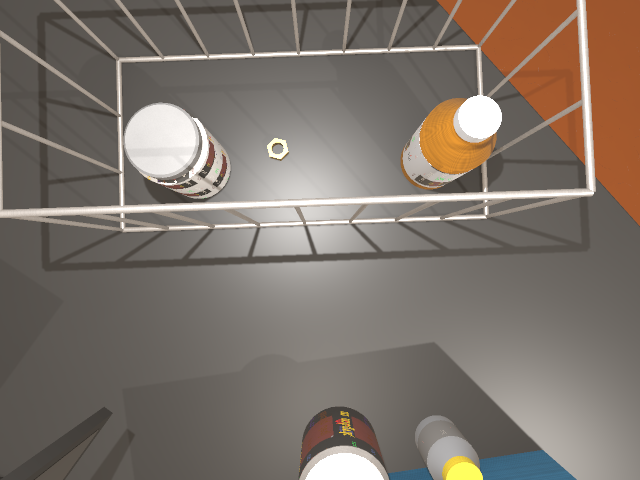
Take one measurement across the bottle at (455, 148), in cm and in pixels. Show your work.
Actual size ≈ 5.5 cm
Edge pixels: (433, 109), (468, 171)
Apparent size = √((468 − 433)² + (171 − 109)²) = 71 px
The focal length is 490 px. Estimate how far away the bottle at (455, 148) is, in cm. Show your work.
Depth = focal length × actual size ÷ apparent size = 490 × 5.5 ÷ 71 = 38.0 cm
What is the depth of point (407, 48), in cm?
49.8
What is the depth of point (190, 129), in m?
0.375
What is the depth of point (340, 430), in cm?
42.1
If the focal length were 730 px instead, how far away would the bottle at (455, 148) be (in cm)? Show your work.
Depth = focal length × actual size ÷ apparent size = 730 × 5.5 ÷ 71 = 56.5 cm
